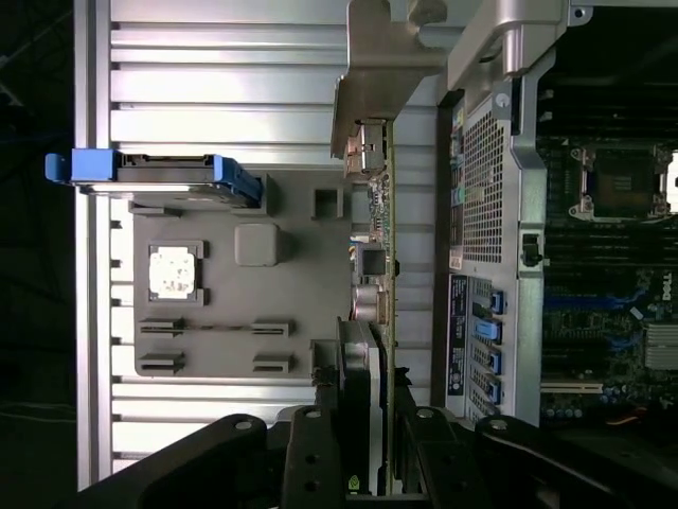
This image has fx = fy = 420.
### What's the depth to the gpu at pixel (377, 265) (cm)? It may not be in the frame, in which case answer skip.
14.1

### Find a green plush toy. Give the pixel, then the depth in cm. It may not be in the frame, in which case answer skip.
skip

